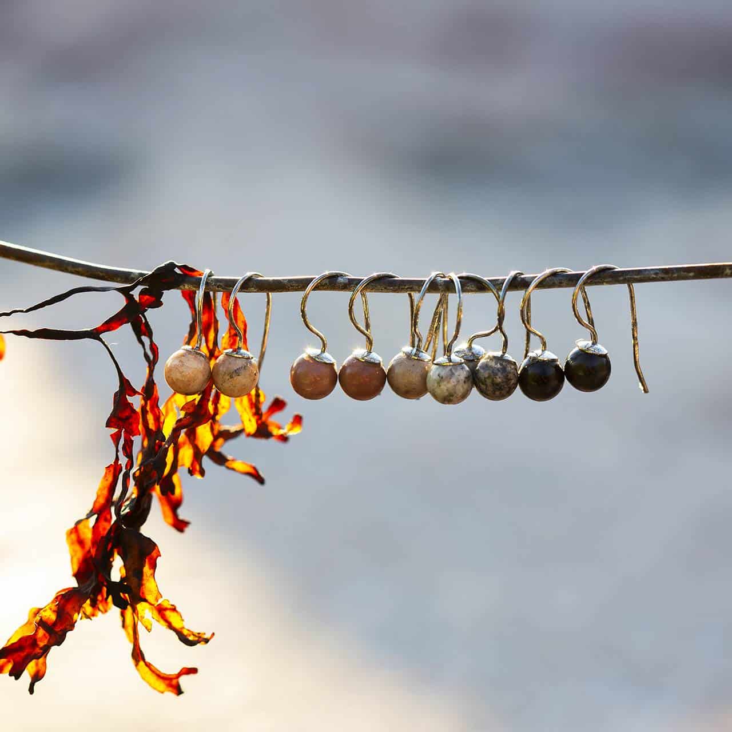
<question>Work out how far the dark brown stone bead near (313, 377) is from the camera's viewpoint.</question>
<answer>22.5 centimetres</answer>
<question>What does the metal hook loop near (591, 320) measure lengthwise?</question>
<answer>2.3 centimetres</answer>
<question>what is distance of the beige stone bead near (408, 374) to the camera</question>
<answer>22.3 centimetres</answer>
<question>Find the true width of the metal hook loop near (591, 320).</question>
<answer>1.0 centimetres</answer>
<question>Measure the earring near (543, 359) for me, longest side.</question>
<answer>2.2 centimetres</answer>
